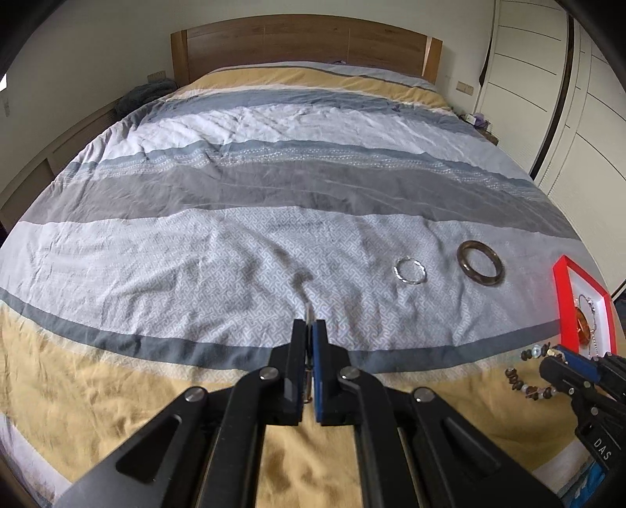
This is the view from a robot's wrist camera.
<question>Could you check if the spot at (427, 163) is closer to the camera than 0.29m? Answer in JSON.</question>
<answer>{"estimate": false}</answer>
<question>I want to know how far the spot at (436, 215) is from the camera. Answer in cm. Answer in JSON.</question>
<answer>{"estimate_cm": 32.1}</answer>
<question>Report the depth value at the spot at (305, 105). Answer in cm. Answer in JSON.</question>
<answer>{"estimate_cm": 66.9}</answer>
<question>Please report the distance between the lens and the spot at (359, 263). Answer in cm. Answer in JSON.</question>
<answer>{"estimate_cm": 25.6}</answer>
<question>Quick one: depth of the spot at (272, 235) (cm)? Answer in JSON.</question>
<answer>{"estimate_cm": 27.6}</answer>
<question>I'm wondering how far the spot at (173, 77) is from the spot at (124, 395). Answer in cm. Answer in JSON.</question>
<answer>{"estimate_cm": 193.0}</answer>
